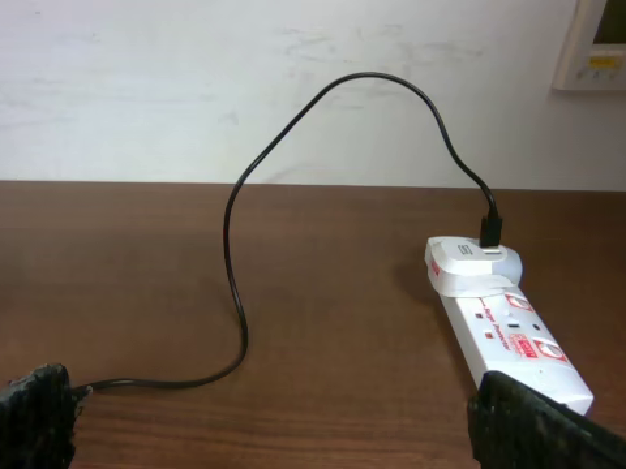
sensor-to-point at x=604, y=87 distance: 565mm
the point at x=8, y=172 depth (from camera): 595mm
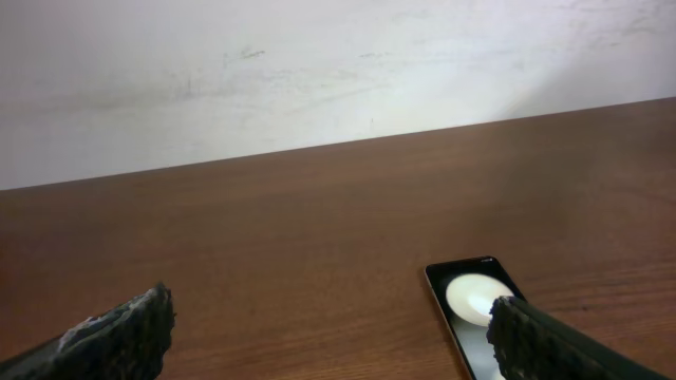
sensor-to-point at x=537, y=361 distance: 79mm
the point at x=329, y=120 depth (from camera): 598mm
